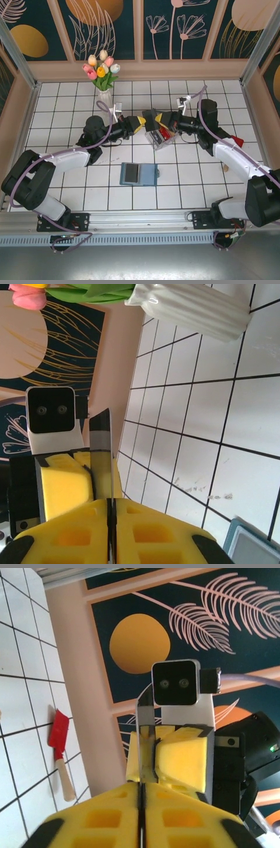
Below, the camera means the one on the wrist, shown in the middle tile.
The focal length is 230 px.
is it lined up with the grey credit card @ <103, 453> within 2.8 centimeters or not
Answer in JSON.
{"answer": true}
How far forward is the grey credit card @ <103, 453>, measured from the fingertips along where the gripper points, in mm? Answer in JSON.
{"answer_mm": 16}
